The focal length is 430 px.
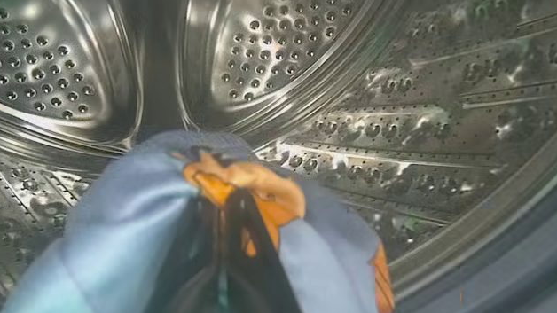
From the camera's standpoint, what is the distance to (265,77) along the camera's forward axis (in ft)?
1.437

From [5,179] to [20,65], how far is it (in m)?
0.101

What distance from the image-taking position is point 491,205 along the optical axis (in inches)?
7.75

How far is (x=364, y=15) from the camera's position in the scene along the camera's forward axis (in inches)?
16.83

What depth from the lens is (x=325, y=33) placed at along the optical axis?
1.408 ft

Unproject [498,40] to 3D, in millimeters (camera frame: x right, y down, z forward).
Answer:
(153, -82, 324)

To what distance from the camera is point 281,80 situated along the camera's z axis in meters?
0.444

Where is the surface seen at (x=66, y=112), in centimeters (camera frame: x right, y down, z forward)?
(-20.4, -4.2, 39.9)

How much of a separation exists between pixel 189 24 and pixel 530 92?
10.13 inches

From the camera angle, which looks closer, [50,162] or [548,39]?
[548,39]

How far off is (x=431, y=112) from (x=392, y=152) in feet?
0.142

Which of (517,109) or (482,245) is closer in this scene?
(482,245)

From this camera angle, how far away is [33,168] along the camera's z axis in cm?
37.8

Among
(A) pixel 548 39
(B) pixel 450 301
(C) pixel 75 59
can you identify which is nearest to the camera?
(B) pixel 450 301

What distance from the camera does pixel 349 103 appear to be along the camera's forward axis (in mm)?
428

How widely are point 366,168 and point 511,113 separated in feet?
0.375

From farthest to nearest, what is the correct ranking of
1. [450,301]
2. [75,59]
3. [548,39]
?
[75,59] → [548,39] → [450,301]

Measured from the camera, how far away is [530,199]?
0.601 feet

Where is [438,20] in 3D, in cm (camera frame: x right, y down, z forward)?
(13.0, -11.2, 37.6)

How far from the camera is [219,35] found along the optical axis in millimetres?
390

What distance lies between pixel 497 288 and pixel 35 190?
349mm

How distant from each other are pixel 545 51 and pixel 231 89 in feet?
0.849
